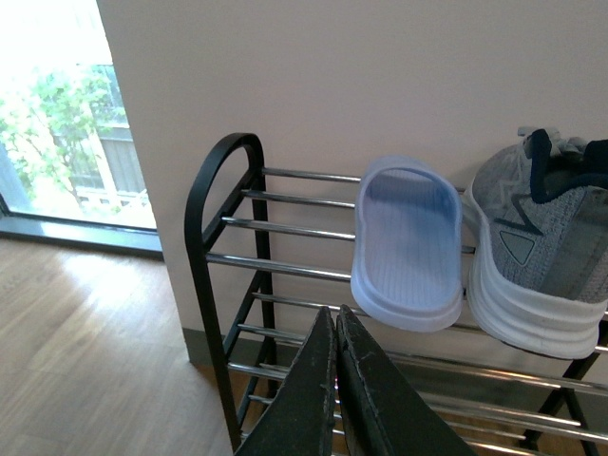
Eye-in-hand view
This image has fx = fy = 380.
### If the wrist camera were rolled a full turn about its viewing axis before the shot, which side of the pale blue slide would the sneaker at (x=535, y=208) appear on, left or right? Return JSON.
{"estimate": "right"}

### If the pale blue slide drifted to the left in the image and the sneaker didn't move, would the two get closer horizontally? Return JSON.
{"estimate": "no"}

